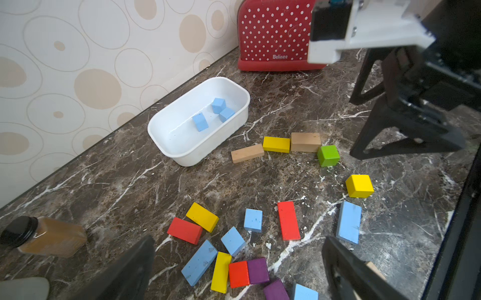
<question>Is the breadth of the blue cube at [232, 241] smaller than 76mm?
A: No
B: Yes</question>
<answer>B</answer>
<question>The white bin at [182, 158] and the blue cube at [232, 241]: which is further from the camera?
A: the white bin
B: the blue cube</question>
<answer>A</answer>
